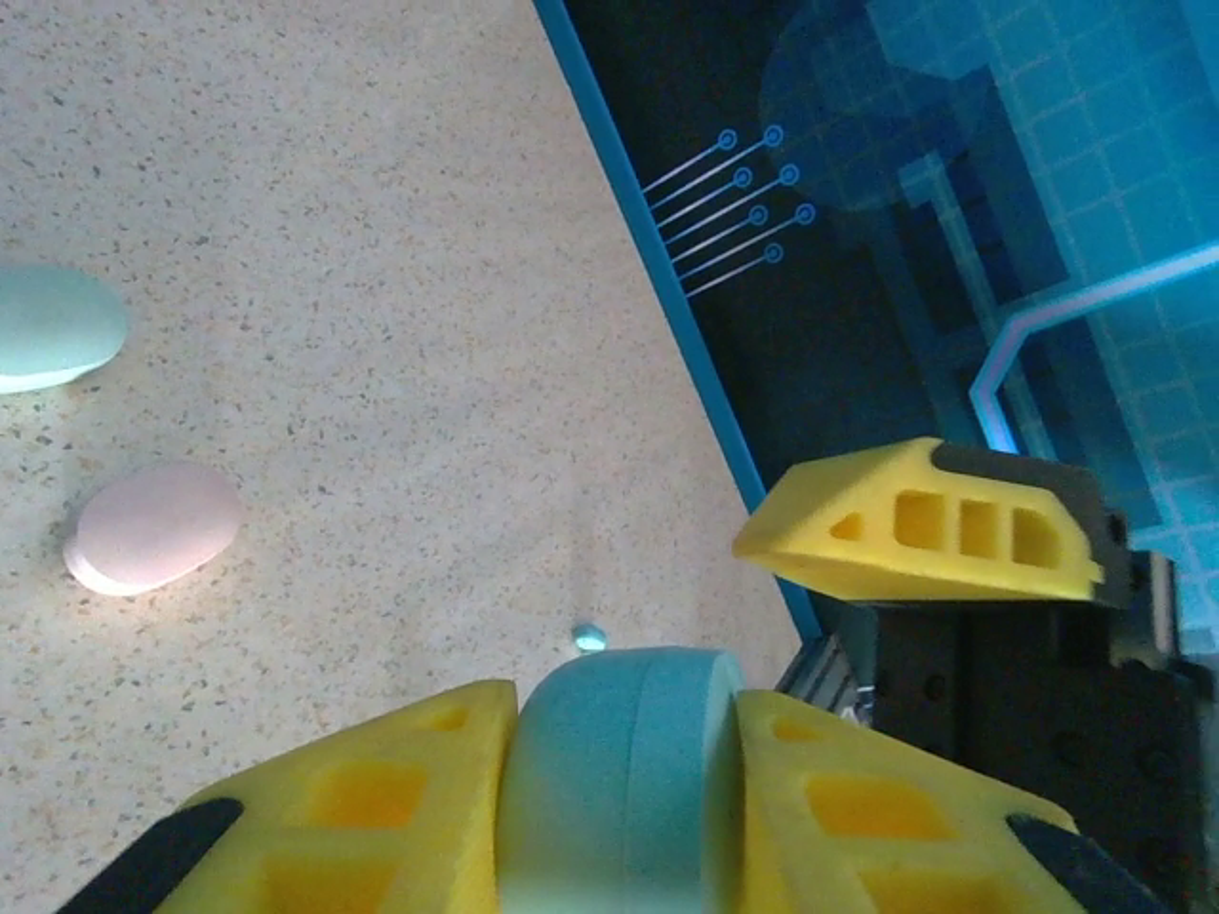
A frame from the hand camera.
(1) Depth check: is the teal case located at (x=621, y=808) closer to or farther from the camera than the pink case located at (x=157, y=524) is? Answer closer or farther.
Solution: Closer.
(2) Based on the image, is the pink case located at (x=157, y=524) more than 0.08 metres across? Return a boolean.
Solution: False
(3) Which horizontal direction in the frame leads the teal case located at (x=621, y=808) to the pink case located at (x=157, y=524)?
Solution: Left.
